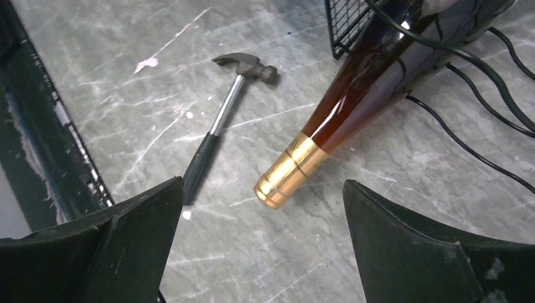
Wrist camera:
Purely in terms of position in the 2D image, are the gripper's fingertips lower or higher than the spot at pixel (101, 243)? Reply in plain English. In the 2D image, the gripper's fingertips appear higher than the spot at pixel (101, 243).
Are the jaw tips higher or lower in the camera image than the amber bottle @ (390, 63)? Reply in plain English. The jaw tips are lower in the camera image.
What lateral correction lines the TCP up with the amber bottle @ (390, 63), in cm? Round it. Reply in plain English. The side-to-side move that centers the gripper on the amber bottle @ (390, 63) is 9 centimetres to the right.
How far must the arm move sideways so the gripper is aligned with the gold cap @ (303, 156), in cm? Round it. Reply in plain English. Centering the tool tip on the gold cap @ (303, 156) calls for a sideways translation of 3 centimetres to the right.
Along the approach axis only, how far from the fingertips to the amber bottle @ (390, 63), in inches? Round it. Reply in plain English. The along-axis distance from the fingertips to the amber bottle @ (390, 63) works out to 3 inches.
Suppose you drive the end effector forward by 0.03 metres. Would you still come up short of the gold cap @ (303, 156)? Yes
